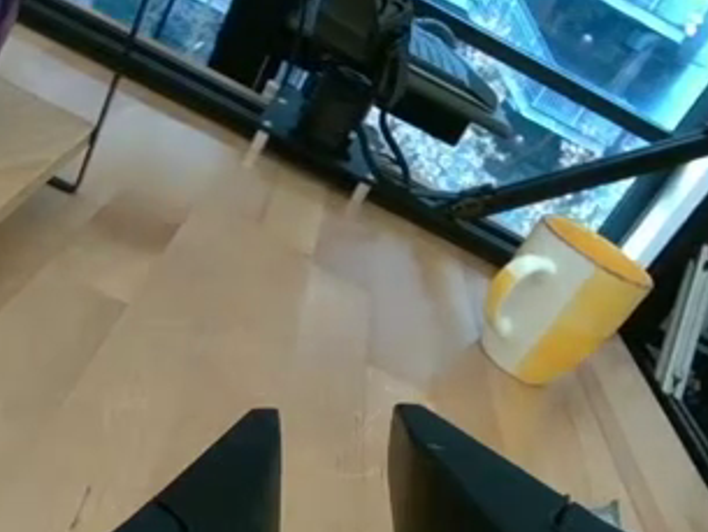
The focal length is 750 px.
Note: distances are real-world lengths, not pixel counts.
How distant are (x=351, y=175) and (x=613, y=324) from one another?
0.291 meters

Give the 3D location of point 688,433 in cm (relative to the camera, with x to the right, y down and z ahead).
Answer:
(27.2, 13.8, 64.3)

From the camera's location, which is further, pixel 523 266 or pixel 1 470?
pixel 523 266

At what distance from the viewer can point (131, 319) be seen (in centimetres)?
37.4

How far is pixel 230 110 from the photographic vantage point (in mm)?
721

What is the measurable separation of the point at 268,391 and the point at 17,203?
15.3cm

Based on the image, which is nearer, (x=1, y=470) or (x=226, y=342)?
(x=1, y=470)

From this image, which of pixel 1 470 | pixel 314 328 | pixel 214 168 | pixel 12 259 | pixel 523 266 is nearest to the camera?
pixel 1 470

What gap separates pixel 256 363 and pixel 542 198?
43.8 cm

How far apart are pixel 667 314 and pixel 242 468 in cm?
79.6

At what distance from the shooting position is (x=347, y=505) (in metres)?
0.339

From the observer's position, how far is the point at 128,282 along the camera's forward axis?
402mm

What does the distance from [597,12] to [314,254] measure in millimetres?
2359

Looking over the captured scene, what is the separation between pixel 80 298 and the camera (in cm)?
36.5

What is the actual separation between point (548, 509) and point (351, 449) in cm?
31.2

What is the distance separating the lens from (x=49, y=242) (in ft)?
1.293

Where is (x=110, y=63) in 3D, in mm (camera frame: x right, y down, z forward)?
(-232, -192, 704)

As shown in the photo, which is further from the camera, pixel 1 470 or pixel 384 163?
pixel 384 163

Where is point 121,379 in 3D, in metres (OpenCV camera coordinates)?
(-0.106, 0.052, 0.330)

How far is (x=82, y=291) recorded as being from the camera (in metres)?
0.372

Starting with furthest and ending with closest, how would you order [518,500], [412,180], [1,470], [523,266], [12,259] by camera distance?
[412,180], [523,266], [12,259], [1,470], [518,500]

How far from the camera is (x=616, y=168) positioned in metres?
0.744

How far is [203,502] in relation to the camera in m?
0.071
